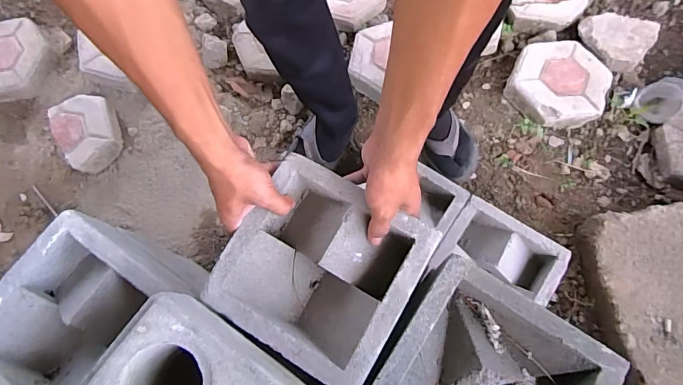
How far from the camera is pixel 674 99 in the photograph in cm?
92.9

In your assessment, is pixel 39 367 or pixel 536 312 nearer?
pixel 536 312

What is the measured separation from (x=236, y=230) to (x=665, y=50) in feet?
3.629

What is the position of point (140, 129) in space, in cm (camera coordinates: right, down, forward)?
(-46.7, -14.8, 96.8)

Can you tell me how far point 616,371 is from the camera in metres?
0.431

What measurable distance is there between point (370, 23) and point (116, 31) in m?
0.841

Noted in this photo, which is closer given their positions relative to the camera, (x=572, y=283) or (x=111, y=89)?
(x=572, y=283)

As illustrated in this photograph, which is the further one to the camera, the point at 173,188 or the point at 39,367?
the point at 173,188

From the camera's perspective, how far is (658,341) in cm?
71.1

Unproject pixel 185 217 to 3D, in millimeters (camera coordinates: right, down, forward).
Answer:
(-340, 54, 913)

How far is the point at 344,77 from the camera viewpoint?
77.0 centimetres

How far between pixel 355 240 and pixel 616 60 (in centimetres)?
83.9

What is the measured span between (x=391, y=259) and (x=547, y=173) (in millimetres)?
580

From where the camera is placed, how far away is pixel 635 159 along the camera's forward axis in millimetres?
946

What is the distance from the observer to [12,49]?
3.265 ft

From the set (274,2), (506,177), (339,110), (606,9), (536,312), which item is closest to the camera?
(536,312)

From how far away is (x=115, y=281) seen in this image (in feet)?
1.647

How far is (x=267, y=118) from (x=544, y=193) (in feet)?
2.093

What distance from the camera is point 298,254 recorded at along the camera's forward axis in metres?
0.504

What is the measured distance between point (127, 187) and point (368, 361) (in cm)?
74.6

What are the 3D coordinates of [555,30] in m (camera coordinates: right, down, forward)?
(0.510, -0.387, 1.007)

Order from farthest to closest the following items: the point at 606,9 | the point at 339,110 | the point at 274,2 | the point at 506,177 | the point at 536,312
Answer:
the point at 606,9 > the point at 506,177 > the point at 339,110 > the point at 274,2 > the point at 536,312

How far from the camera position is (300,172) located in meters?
0.494
